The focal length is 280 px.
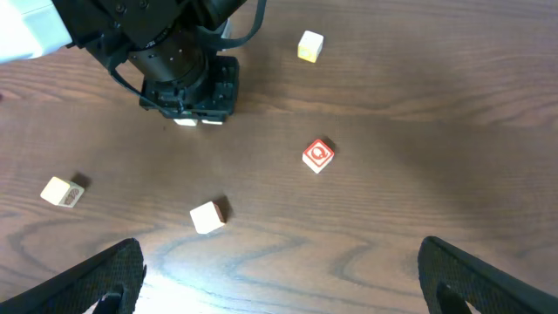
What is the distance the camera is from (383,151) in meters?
0.400

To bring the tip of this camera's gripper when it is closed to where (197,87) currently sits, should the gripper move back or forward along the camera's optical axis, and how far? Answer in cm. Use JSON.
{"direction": "forward", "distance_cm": 18.3}

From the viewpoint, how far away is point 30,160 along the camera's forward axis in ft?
1.398

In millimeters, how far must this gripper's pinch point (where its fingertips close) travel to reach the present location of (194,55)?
217

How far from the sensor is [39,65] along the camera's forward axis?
47.6 cm

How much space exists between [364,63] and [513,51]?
22.9 cm

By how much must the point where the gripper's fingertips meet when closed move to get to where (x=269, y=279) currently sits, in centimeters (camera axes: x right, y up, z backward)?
(-0.8, -12.3, -26.5)

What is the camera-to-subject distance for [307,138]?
41.2 centimetres

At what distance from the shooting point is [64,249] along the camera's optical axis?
38.5 cm

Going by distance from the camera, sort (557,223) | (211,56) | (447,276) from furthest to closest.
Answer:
1. (557,223)
2. (211,56)
3. (447,276)

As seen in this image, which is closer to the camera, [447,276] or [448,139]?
[447,276]

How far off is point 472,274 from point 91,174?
18.54 inches

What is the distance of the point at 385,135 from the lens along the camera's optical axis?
1.331ft

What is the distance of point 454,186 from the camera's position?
0.380 metres

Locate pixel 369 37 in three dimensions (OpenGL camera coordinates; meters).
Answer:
(0.150, 0.190, -0.455)

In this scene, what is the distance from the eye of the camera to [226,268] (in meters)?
0.366

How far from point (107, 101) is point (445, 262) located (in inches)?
19.69

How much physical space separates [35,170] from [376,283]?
0.511 metres

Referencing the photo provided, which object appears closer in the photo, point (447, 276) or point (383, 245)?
point (447, 276)

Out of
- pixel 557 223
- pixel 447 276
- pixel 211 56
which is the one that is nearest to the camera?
pixel 447 276

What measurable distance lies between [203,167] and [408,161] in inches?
11.40

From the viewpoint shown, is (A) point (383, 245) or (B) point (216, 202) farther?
(B) point (216, 202)

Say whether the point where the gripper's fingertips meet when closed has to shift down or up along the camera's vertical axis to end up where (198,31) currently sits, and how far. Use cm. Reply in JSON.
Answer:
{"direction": "up", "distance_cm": 14.7}

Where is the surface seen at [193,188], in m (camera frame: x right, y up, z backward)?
(-0.118, -0.047, -0.400)

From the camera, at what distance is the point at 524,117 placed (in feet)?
1.318

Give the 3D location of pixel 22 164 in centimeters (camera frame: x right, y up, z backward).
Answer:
(-38.6, -1.3, -42.5)

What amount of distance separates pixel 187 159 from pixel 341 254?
25.0cm
